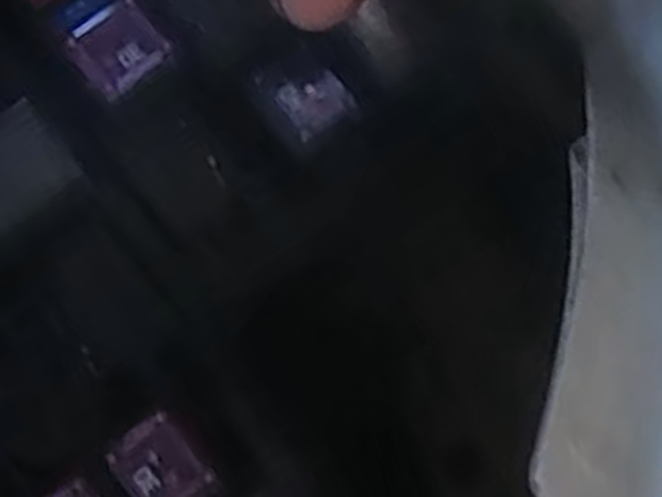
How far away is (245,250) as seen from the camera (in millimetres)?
175

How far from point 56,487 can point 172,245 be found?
1.72 inches

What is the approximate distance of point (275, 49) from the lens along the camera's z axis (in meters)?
0.166

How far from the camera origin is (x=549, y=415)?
132mm

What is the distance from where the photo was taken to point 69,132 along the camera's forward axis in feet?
0.541

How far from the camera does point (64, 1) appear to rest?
0.173 meters

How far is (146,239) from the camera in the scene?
0.554 ft

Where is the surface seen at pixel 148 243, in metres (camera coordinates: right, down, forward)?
(-0.031, -0.001, 0.169)

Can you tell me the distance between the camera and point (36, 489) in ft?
0.502

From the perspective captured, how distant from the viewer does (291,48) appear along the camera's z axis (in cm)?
16.6

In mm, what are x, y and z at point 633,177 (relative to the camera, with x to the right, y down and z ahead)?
(44, -10, 152)

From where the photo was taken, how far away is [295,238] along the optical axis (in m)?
0.178

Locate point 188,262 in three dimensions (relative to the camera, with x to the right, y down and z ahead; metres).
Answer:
(-0.024, 0.002, 0.171)
